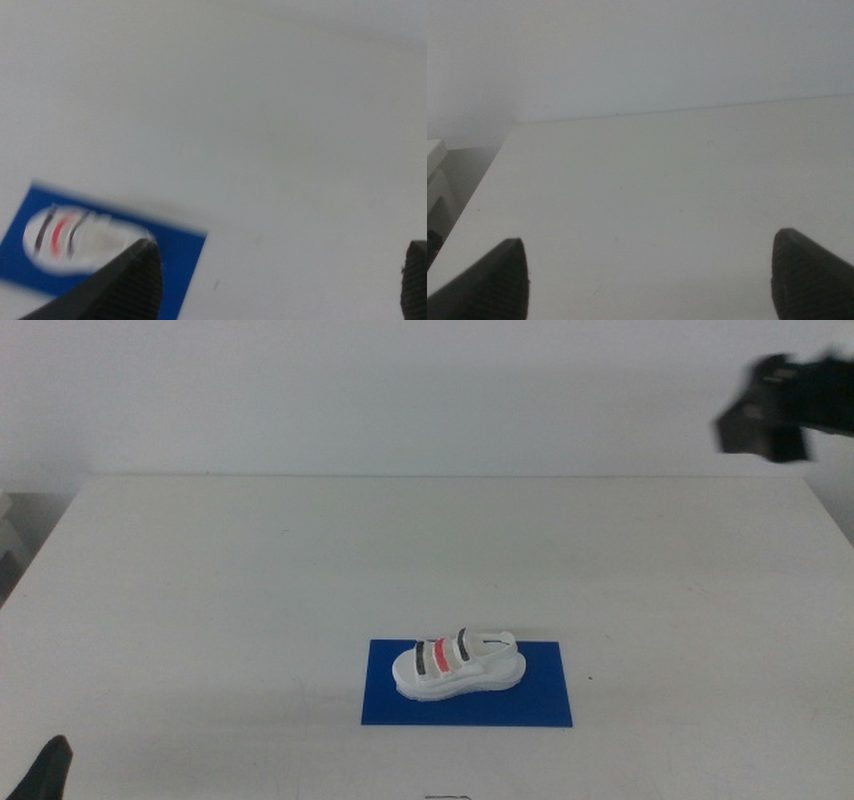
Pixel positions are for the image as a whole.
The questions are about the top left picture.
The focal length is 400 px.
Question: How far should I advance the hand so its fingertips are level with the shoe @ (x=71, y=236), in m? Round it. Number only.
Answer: 0.24

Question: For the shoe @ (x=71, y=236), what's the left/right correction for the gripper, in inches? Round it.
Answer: 8 left

